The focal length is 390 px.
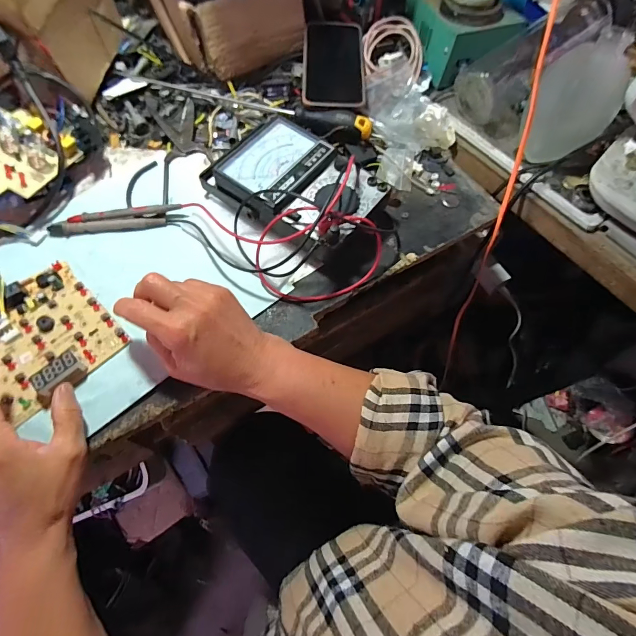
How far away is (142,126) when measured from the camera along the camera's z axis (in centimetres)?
50.6

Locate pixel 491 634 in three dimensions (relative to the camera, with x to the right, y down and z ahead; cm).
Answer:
(8.2, 15.0, 19.1)

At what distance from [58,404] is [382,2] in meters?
0.602

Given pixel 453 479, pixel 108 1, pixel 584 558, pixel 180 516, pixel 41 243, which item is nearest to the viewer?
pixel 584 558

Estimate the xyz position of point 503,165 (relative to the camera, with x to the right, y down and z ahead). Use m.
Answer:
(0.226, -0.186, 0.487)

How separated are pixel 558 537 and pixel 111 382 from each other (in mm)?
349

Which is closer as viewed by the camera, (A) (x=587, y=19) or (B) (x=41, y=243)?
(B) (x=41, y=243)

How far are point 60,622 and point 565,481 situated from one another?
0.367 metres

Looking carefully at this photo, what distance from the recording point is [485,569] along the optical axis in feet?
0.659

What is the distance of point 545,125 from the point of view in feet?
1.514

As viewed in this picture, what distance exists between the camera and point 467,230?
0.455 m

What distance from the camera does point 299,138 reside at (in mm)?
443

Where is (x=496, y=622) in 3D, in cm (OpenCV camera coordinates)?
(8.5, 14.6, 19.3)

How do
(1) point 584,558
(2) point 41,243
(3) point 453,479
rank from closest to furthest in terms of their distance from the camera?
(1) point 584,558 < (3) point 453,479 < (2) point 41,243

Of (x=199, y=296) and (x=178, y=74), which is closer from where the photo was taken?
(x=199, y=296)

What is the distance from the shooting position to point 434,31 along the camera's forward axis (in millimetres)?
522

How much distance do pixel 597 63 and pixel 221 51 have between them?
0.426 m

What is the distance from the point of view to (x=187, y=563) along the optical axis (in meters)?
0.967

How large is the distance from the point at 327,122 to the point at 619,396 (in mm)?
623

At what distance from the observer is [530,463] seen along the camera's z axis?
281 millimetres

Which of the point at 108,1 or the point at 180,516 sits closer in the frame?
the point at 108,1

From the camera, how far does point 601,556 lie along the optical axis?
7.07 inches

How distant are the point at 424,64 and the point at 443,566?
59.8 centimetres
